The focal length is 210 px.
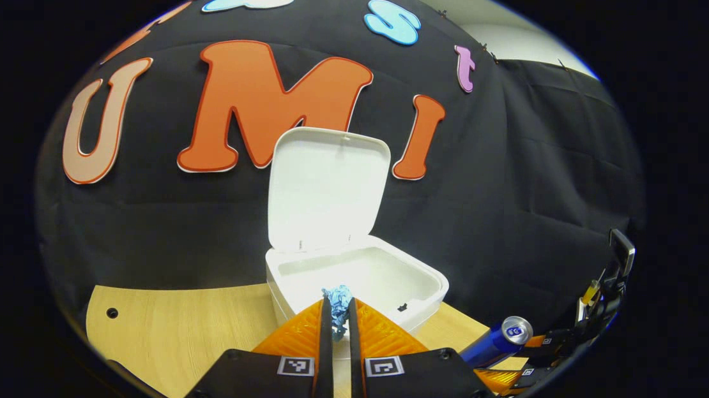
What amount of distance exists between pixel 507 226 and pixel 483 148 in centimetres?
31.9

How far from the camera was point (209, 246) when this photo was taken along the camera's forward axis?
36.9 centimetres

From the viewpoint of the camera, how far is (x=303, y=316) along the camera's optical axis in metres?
0.103

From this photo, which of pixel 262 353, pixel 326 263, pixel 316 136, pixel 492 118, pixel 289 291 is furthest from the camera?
pixel 492 118

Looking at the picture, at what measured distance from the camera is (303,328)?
0.295 ft

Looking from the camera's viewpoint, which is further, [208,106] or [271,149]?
[271,149]

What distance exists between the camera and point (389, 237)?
0.617 metres

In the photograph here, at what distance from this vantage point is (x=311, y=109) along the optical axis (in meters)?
0.373

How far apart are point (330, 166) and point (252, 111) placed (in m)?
0.208

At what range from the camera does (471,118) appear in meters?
0.616

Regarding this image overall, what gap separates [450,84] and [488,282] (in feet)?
2.574

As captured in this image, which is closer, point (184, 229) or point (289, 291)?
point (289, 291)

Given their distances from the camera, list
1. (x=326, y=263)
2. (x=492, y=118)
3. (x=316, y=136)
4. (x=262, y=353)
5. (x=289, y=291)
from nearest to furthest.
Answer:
(x=262, y=353)
(x=289, y=291)
(x=316, y=136)
(x=326, y=263)
(x=492, y=118)

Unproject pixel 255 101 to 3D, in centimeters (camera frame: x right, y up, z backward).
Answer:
(-17.8, 21.0, -30.8)

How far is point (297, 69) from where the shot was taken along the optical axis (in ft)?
1.044

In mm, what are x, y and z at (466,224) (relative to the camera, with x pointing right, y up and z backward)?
(402, -96, -649)

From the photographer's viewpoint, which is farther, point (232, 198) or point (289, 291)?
point (232, 198)

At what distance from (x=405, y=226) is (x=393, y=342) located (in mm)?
588

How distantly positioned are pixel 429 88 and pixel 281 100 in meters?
0.433

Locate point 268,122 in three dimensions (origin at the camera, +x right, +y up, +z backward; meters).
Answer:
(-0.160, 0.169, -0.342)

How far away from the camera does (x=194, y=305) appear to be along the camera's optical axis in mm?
344

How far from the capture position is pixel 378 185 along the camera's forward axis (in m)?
0.333

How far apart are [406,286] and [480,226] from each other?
1.598 ft
